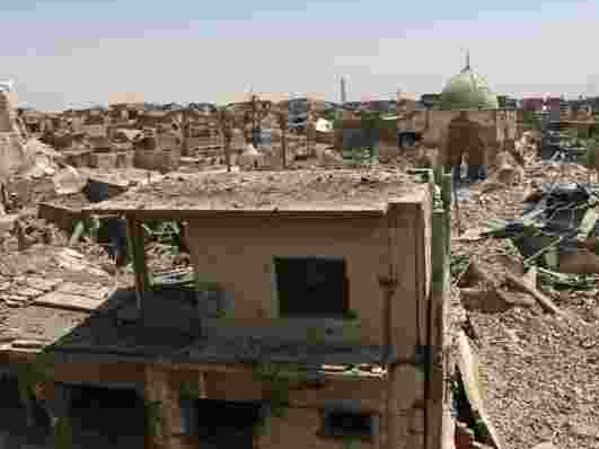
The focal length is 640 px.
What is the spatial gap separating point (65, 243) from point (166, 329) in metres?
21.4

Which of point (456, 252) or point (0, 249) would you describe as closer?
point (456, 252)

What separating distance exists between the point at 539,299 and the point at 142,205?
15276 mm

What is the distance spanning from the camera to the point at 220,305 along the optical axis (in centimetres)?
1057

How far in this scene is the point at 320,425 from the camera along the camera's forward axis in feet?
33.9

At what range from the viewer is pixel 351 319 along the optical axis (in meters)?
9.97

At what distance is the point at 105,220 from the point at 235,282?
2376cm

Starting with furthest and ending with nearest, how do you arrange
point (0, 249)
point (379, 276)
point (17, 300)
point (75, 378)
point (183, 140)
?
point (183, 140)
point (0, 249)
point (17, 300)
point (75, 378)
point (379, 276)

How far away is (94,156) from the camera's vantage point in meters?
48.9

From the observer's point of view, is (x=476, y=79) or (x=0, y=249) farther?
(x=476, y=79)

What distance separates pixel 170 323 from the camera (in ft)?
38.9

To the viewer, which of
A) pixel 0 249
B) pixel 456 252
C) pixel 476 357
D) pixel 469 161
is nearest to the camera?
pixel 476 357

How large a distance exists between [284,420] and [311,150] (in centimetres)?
4427

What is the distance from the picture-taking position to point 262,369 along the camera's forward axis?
9.57m

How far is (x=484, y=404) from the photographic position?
1578 centimetres

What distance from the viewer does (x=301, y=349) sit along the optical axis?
10.0 meters

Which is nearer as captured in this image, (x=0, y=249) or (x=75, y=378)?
(x=75, y=378)

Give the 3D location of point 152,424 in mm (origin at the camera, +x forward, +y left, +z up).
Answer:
(11160, 2559, -3508)

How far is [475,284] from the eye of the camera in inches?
826

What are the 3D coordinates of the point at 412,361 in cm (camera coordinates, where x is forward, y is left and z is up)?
(967, -173, -210)

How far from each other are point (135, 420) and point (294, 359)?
485cm

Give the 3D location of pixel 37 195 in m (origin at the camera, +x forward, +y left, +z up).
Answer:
(39.48, 15.66, 1.66)

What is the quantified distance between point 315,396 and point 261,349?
1143 mm
